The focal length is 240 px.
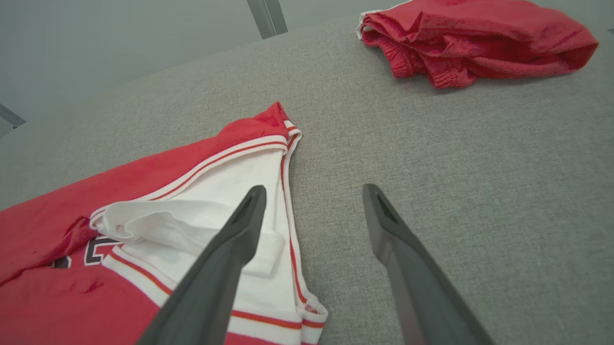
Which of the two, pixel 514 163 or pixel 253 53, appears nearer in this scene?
pixel 514 163

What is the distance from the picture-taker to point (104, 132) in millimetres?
312

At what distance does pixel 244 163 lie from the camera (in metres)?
0.19

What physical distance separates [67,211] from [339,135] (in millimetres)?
280

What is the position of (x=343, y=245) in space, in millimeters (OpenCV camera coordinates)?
(24, 49, 160)

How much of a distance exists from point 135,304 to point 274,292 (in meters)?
0.10

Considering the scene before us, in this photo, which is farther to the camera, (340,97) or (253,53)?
(253,53)

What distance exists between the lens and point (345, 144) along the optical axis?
0.20 meters

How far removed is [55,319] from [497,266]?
1.006 ft

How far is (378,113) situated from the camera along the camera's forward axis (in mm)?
212

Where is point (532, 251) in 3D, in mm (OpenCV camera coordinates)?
(130, 46, 134)

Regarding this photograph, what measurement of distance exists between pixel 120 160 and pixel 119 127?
0.247 ft

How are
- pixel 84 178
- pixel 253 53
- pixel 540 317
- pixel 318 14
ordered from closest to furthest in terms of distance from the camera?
pixel 540 317 → pixel 84 178 → pixel 253 53 → pixel 318 14

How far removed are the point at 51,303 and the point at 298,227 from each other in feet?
0.69

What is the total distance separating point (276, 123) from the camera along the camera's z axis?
0.21 meters

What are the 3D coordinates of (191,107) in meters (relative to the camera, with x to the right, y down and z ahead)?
(-0.140, -0.079, 0.288)

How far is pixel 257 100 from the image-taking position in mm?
264

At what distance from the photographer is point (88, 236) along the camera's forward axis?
0.20 metres

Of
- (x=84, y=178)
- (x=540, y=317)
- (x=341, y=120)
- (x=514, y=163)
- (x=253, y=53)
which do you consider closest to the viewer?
(x=540, y=317)

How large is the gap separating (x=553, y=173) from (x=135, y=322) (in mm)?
295

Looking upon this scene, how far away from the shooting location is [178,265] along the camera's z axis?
170mm

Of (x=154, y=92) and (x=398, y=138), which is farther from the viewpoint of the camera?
(x=154, y=92)

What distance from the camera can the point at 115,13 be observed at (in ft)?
1.90
